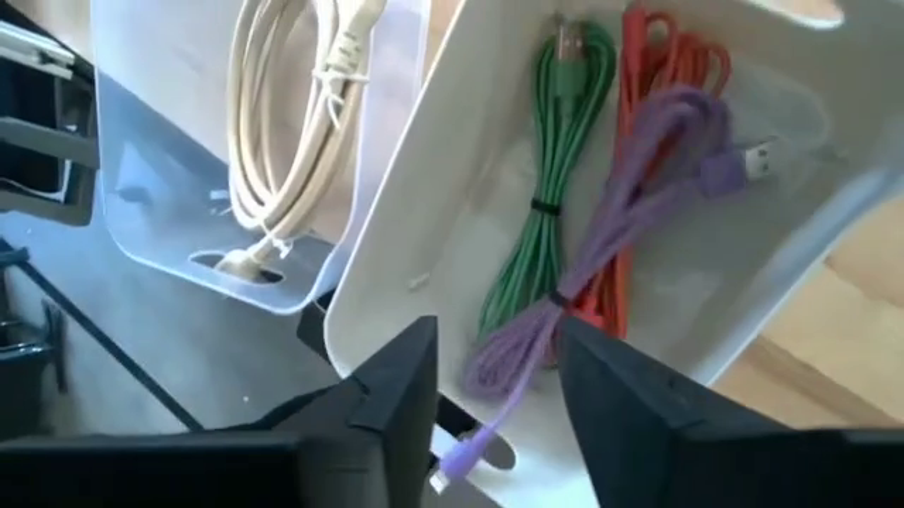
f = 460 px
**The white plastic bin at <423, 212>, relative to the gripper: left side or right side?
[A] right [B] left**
[B]

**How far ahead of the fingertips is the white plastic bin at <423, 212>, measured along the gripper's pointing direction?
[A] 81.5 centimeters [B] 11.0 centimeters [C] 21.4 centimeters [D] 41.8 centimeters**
[B]

